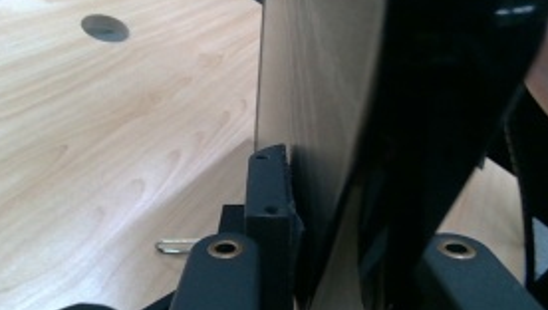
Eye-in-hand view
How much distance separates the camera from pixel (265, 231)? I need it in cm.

8.4

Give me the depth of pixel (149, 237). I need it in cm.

31.6

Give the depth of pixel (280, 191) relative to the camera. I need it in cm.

9.3

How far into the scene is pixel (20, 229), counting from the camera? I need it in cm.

28.3

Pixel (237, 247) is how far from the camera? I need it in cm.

7.8

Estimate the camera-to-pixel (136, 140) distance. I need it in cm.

37.4

